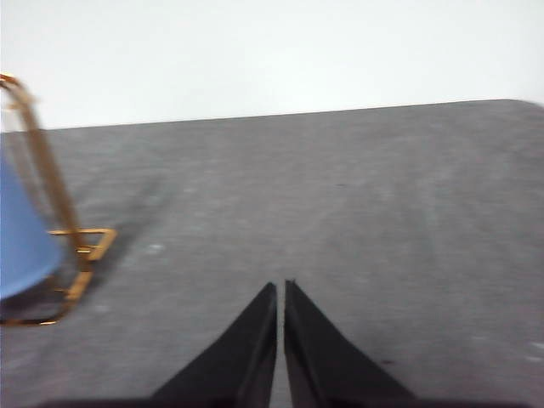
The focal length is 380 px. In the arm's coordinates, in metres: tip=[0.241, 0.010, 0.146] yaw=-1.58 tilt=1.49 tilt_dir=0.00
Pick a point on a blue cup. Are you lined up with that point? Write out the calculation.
Blue cup: pixel (21, 234)
Going straight down, the gripper lands: below the image
Offset right in the image ≈ -0.183 m
Offset up in the image ≈ 0.132 m
Image right, in the arm's axes = (cos(yaw), sin(yaw)) = (cos(-1.58), sin(-1.58)) = (-0.009, -1.000)
Image up, in the arm's axes = (-sin(yaw), cos(yaw)) = (1.000, -0.009)
Move = offset right × image right + offset up × image up = -0.183 × (-0.009, -1.000) + 0.132 × (1.000, -0.009) = (0.134, 0.182) m
Goal = tip + move = (0.241, 0.010) + (0.134, 0.182) = (0.375, 0.192) m
Length of the move = √(0.134² + 0.182²) = 0.226 m
Lined up (within 0.02 m)? 0.226 ≥ 0.02, so no
